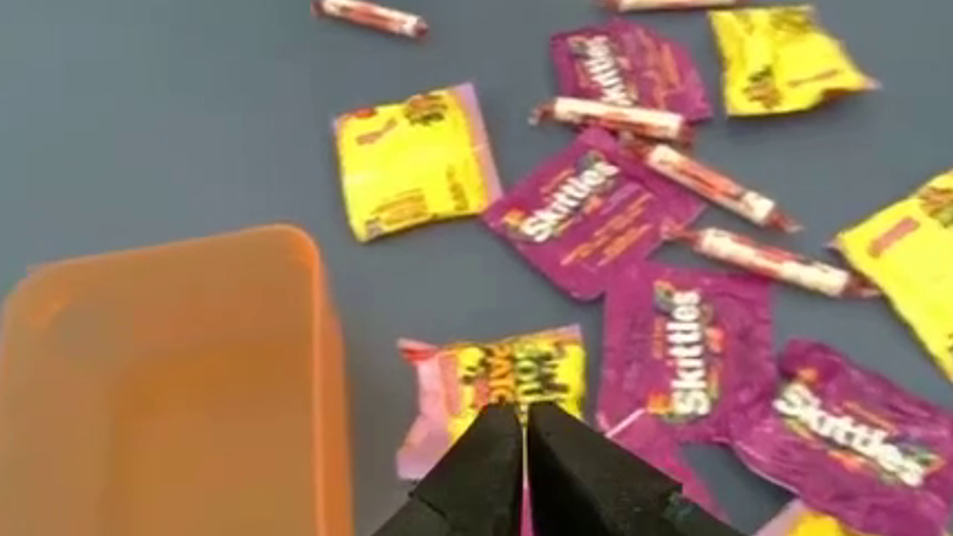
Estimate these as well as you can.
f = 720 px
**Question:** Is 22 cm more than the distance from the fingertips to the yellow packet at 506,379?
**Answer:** yes

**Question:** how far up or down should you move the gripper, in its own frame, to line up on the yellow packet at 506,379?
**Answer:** down: 6.4 cm

